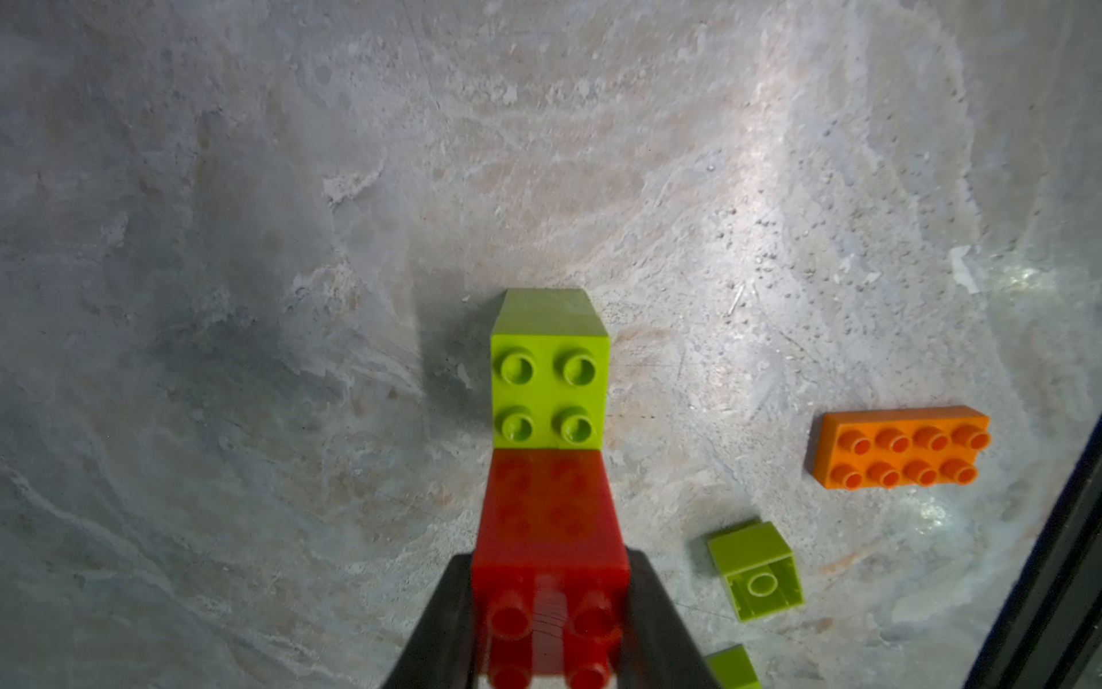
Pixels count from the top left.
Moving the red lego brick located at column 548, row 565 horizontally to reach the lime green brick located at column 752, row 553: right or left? right
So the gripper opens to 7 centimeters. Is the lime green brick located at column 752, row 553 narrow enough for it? yes
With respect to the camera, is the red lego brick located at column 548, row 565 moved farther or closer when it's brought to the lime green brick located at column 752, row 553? farther
